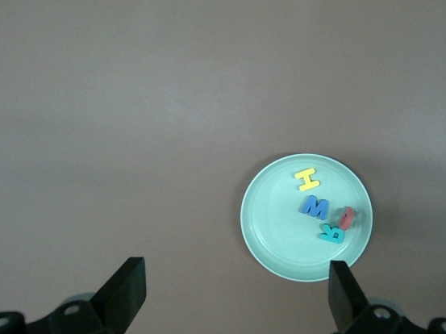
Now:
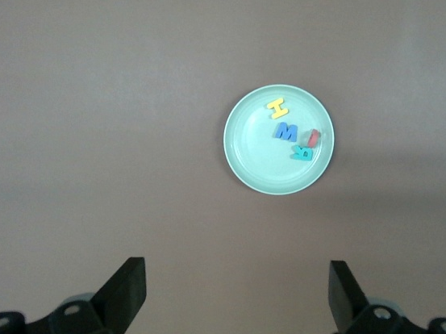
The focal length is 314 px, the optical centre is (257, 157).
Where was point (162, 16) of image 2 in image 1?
[185, 64]
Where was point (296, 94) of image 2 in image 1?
[330, 165]
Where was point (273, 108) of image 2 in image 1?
[301, 178]
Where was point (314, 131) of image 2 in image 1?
[348, 209]
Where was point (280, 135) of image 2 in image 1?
[307, 211]
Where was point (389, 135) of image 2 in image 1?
[441, 221]
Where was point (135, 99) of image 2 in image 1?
[147, 153]
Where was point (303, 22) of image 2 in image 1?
[346, 81]
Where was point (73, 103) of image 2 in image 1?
[80, 152]
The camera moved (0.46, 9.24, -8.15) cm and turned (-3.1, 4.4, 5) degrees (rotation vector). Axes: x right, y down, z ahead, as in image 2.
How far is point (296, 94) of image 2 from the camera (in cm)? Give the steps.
Match in image 1: (330, 165)
Lens distortion: small
With the camera's turn undone = (330, 165) rotated by (3.1, -4.4, -5) degrees = (305, 143)
Disparity in y = 143 - 94 = 49 px
Pixels from centre = 143 - 157 = -14 px
Depth = (focal length * move down - pixels from centre * move ahead) / disparity = (314 * 9.24 - (-14) * (-8.15)) / 49 = (2901.36 - 114.1) / 49 = 2787.26 / 49 = 56.9 cm
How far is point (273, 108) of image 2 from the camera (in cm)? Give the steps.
Match in image 1: (301, 178)
Lens distortion: small
With the camera's turn undone = (301, 178) rotated by (3.1, -4.4, -5) degrees = (277, 158)
Disparity in y = 158 - 108 = 50 px
Pixels from centre = 158 - 157 = 1 px
Depth = (focal length * move down - pixels from centre * move ahead) / disparity = (314 * 9.24 - 1 * (-8.15)) / 50 = (2901.36 - (-8.15)) / 50 = 2909.51 / 50 = 58.2 cm
